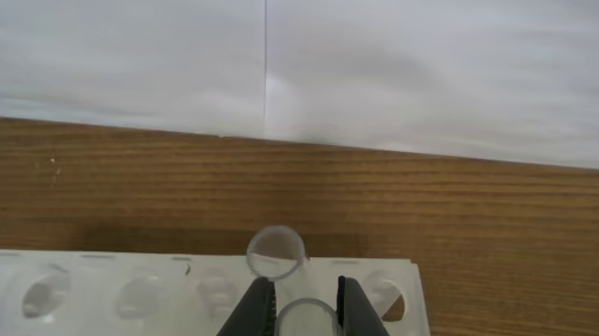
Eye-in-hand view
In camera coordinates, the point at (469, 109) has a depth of 26.5 cm.
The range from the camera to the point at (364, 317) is 7.2 cm.
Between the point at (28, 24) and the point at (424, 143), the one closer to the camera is the point at (28, 24).
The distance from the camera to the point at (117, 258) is 13.6 cm.
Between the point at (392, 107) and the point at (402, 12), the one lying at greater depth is the point at (392, 107).
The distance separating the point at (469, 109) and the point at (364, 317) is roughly 23.0 cm.
